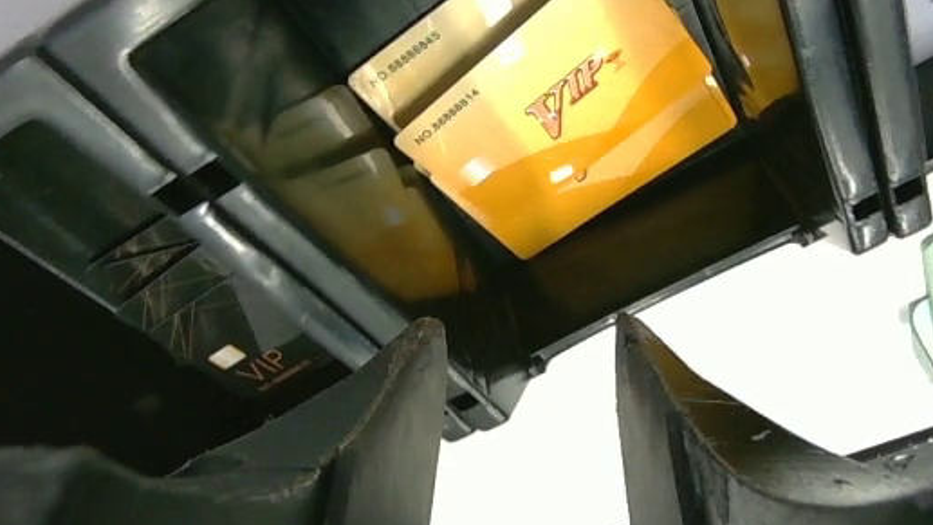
Question: Looking from the camera, where would a wedge on the gold card at (415, 67) stop it from drifting sideways into the tan-orange credit card at (600, 94), right or left?
Answer: right

Question: With a horizontal ruler's zero at the left edge of the photo, which has the smaller reading, the gold card at (415, 67) or the tan-orange credit card at (600, 94)?
Answer: the gold card

